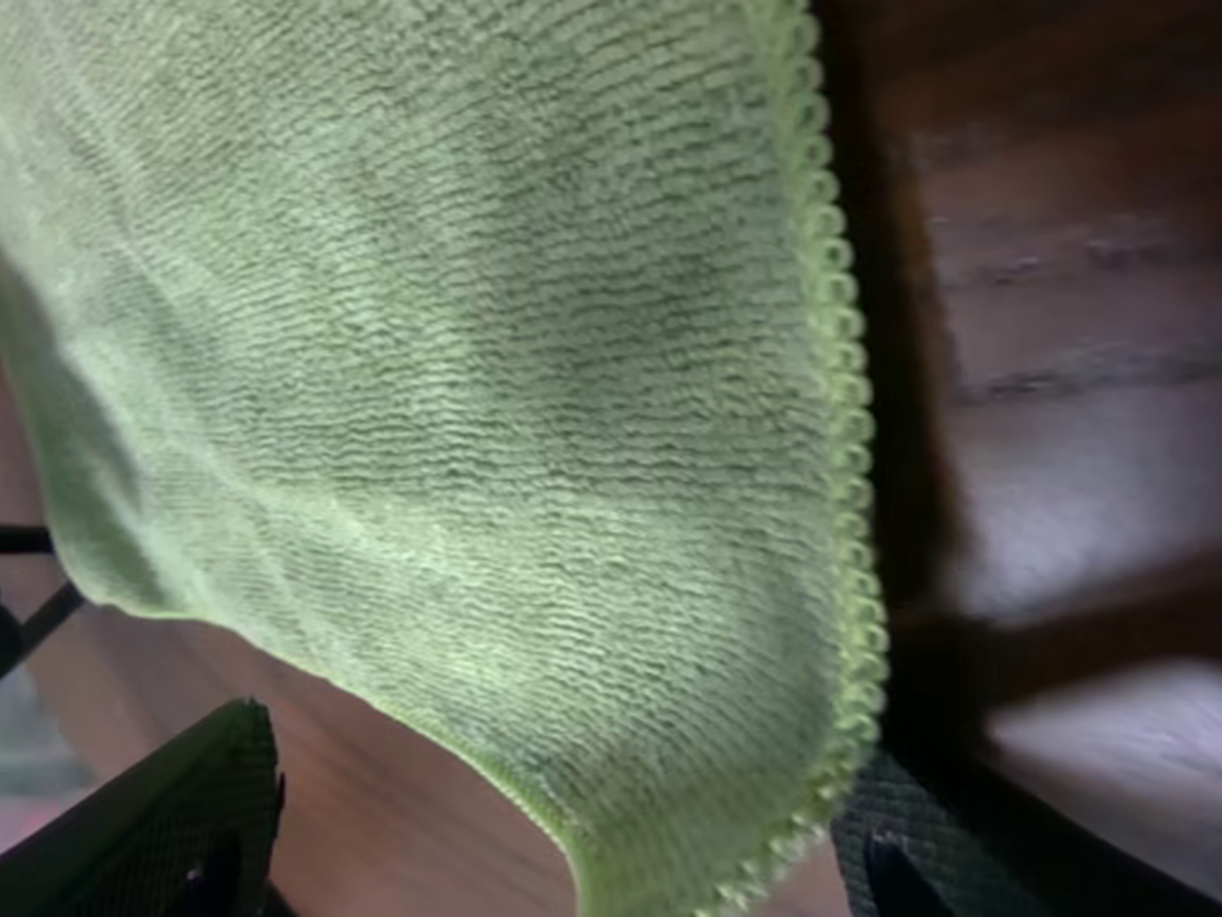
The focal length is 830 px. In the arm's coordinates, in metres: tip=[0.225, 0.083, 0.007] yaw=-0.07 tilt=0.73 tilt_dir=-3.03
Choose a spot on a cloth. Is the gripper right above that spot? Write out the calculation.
Cloth: at (403, 253)
Spot straight below the gripper: (643, 661)
Gap right in the picture ≈ -0.044 m
Gap up in the picture ≈ 0.044 m
Picture right, in the arm's axes = (cos(yaw), sin(yaw)) = (cos(-0.07), sin(-0.07)) = (0.998, -0.070)
Picture up, in the arm's axes = (-sin(yaw), cos(yaw)) = (0.070, 0.998)
Move = gap right × picture right + gap up × picture up = -0.044 × (0.998, -0.070) + 0.044 × (0.070, 0.998) = (-0.041, 0.047) m
Target = tip + move = (0.225, 0.083) + (-0.041, 0.047) = (0.184, 0.130) m
Distance to move = √((-0.041)² + 0.047²) = 0.062 m
Lined up (within 0.02 m)? 0.062 ≥ 0.02, so no
